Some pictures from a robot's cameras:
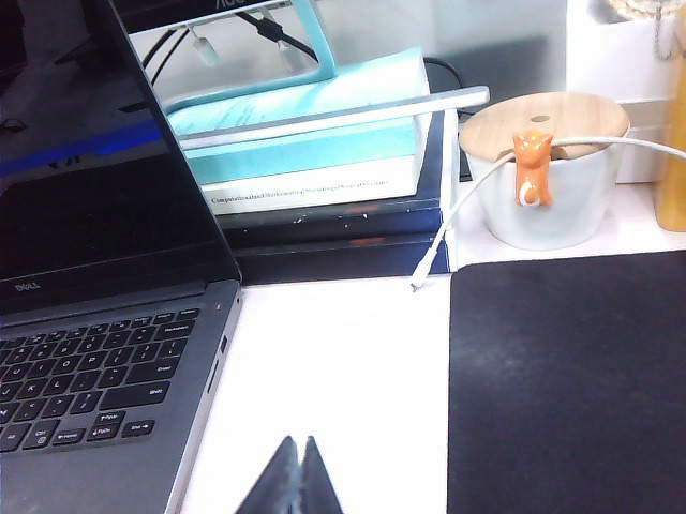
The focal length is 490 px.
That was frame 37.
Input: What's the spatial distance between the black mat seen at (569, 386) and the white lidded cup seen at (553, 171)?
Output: around 12.8 cm
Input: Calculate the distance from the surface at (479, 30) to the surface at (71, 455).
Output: around 52.1 cm
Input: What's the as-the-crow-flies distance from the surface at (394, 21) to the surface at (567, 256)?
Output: around 33.3 cm
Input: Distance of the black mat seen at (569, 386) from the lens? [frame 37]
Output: around 25.1 cm
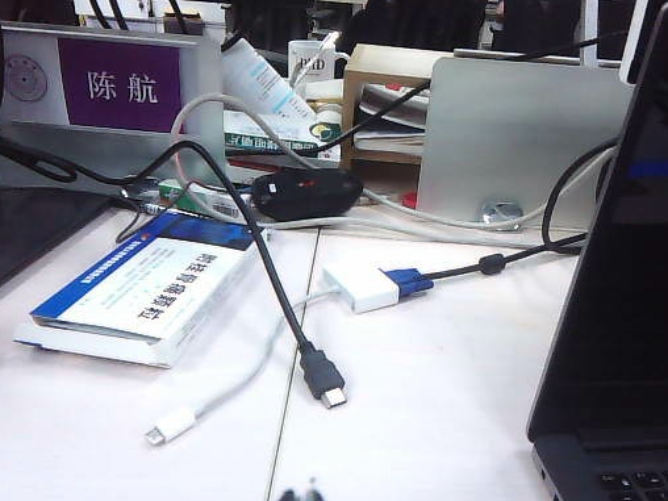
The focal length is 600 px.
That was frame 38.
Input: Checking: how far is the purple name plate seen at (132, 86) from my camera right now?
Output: around 56.5 cm
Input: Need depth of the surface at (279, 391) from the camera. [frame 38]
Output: around 35.0 cm
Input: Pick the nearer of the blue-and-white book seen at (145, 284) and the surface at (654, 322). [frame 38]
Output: the surface at (654, 322)
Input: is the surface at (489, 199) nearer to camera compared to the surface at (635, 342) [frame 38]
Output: nope
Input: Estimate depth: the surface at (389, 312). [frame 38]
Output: around 44.0 cm
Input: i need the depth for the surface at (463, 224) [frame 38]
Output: around 59.2 cm
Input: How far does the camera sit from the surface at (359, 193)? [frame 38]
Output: around 59.6 cm
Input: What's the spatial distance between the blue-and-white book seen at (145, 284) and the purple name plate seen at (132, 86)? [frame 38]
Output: around 24.3 cm
